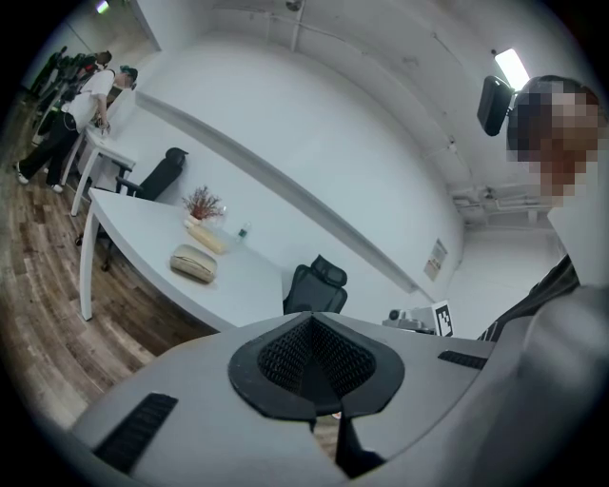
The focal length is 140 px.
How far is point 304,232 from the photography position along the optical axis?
1376 millimetres

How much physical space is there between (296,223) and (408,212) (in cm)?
129.0

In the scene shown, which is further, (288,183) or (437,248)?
(437,248)

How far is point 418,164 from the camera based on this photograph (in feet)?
4.745

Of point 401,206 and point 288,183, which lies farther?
point 401,206

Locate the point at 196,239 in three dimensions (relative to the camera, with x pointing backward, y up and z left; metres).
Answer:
(-0.672, 0.018, 0.605)

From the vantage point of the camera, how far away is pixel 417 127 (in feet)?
4.163

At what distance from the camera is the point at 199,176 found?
110.9 centimetres

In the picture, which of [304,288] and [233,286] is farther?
[304,288]

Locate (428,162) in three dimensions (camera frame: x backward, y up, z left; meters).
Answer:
(-1.493, 1.119, -1.681)

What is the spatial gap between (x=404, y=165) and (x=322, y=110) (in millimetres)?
1118

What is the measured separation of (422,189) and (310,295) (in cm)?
185.3

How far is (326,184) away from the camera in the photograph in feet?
4.035

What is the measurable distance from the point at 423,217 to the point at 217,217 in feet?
7.617

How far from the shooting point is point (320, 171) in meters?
1.207

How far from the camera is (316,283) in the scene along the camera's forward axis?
43.43 inches

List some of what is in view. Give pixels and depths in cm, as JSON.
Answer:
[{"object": "small plant", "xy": [201, 204], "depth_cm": 68.9}, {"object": "case", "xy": [194, 263], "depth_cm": 39.4}, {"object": "tan box", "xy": [211, 238], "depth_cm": 71.4}]

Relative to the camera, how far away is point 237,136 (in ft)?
3.368
